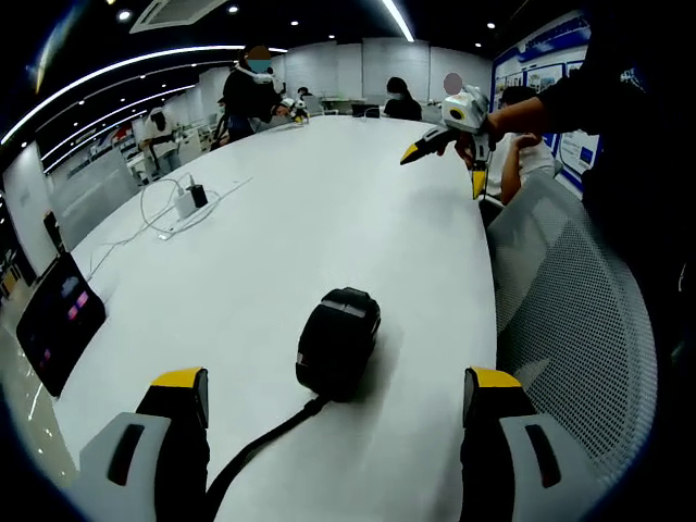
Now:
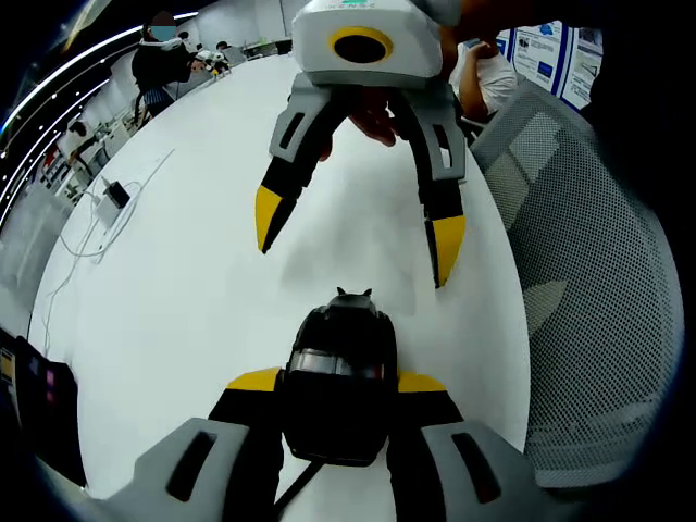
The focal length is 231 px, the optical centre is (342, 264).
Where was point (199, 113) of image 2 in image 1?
[277, 153]
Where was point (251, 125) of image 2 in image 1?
[321, 179]
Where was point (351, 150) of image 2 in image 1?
[393, 217]
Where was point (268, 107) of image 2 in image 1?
[337, 166]
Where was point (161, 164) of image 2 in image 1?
[240, 186]
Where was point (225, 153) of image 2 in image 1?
[297, 196]
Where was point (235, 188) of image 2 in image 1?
[301, 224]
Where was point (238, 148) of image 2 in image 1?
[308, 194]
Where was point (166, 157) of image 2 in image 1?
[245, 181]
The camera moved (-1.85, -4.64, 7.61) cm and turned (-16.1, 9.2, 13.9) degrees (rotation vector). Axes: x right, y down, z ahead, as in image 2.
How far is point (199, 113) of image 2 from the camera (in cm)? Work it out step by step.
In image 1: (277, 153)
Lens distortion: too large to triangulate
Depth ≈ 48.8 cm
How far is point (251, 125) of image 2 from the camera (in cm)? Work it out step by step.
In image 1: (321, 179)
Lens distortion: too large to triangulate
Depth ≈ 36.3 cm
